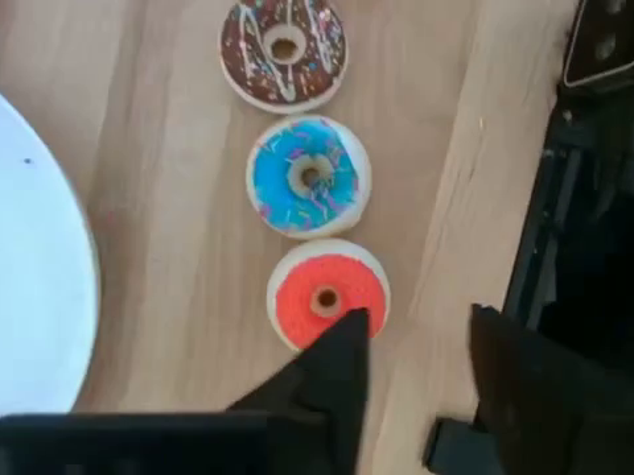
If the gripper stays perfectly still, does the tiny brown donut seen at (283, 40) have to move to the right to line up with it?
Yep.
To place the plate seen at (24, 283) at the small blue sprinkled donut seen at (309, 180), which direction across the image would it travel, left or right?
Right.
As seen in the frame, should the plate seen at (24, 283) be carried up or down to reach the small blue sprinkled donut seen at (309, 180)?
Up.
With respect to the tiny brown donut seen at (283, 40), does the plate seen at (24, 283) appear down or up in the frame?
Down.
